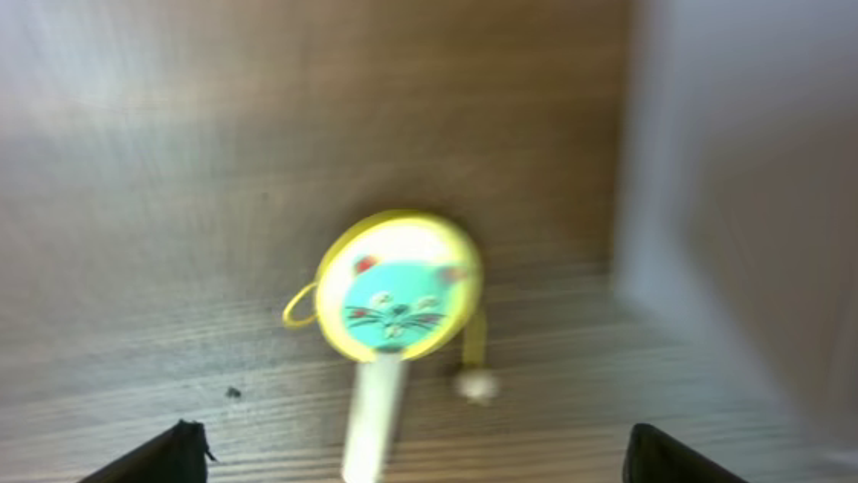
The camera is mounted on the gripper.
alignment offset from the gripper's centerline to the yellow cat-face rattle drum: 5 millimeters to the left, 6 millimeters up
fingertips to the yellow cat-face rattle drum along approach axis: 63 millimeters
